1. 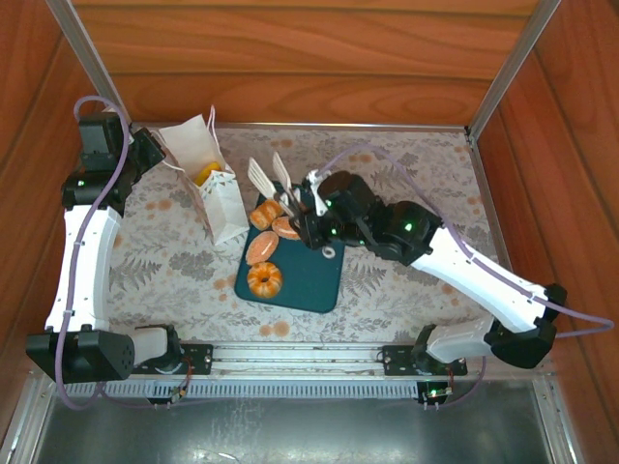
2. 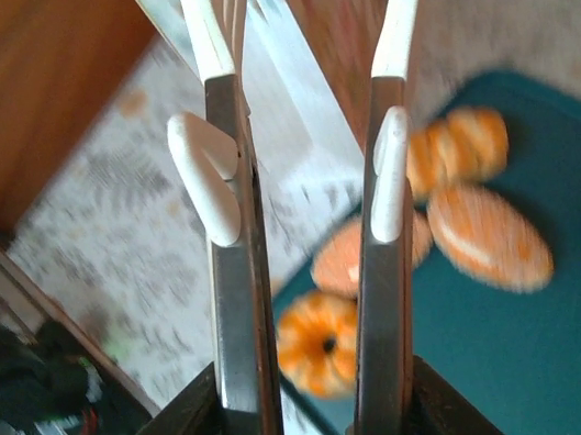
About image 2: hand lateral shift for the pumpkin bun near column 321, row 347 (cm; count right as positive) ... 0.9
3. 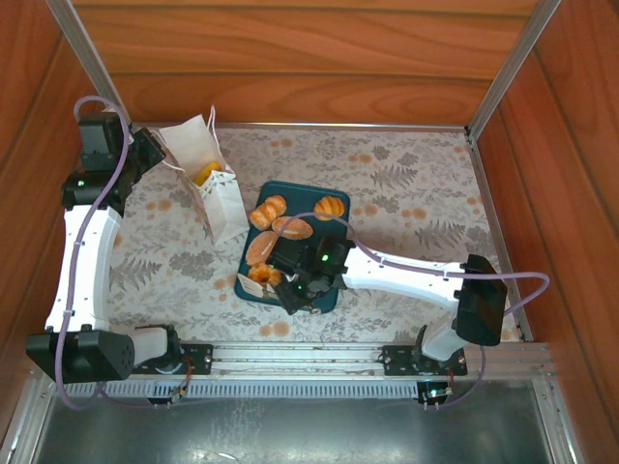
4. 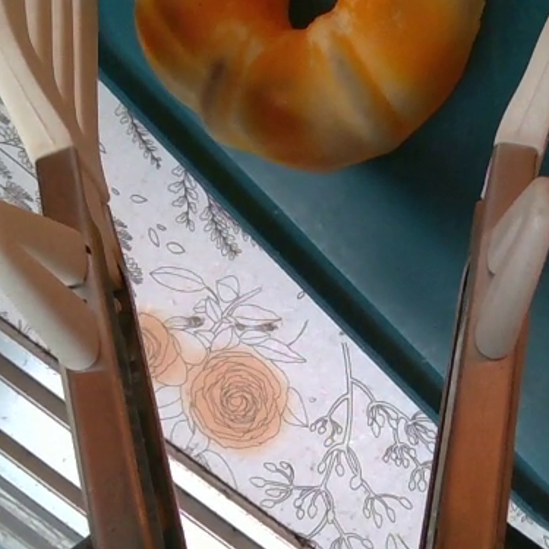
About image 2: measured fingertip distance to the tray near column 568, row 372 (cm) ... 31.7
